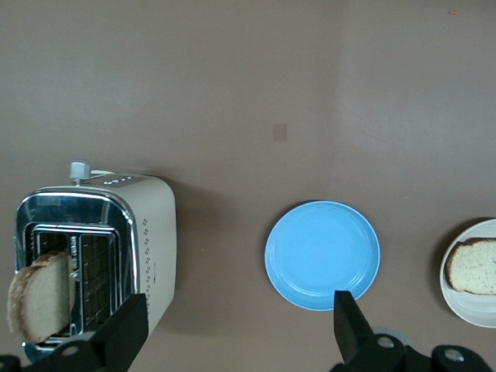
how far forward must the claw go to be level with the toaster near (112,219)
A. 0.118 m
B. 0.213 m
B. 0.213 m
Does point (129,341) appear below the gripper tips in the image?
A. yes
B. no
A. yes
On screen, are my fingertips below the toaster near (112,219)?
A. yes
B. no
A. yes
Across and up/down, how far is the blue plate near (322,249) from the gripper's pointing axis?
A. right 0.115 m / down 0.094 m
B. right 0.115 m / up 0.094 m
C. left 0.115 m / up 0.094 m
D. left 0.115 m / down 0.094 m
A. right 0.115 m / down 0.094 m
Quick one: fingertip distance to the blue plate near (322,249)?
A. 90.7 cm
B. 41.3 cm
B. 41.3 cm
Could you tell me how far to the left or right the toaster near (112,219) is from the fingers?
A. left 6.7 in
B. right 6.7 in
A. left 6.7 in
